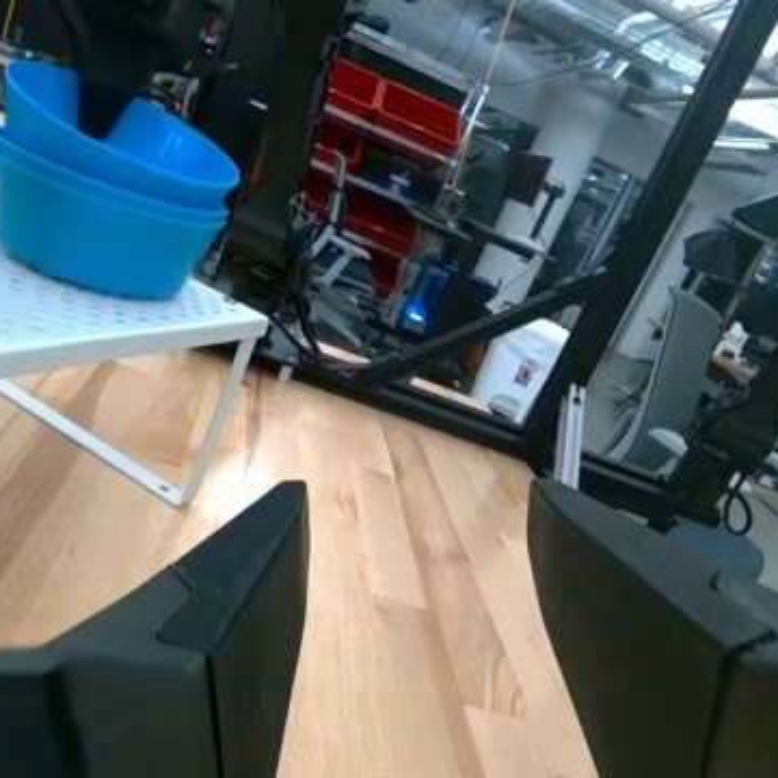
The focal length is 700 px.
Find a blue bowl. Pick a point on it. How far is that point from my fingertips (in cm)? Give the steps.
Where the fingertips would meet: pixel (425, 518), depth ~ 11.0 cm
Blue bowl: pixel (117, 249), depth ~ 33.9 cm
Forward = object depth - fingertip depth = 33.9 - 11.0 = 22.9 cm
Right of the fingertips ~ -12.7 cm
Down from the fingertips ~ -9.0 cm
Straight-line distance = sqrt(forward**2 + right**2 + down**2) = sqrt(22.9**2 + (-12.7)**2 + (-9.0)**2) = 27.7 cm
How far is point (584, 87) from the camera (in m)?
4.297
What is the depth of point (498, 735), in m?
0.377
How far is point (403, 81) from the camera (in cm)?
321.4
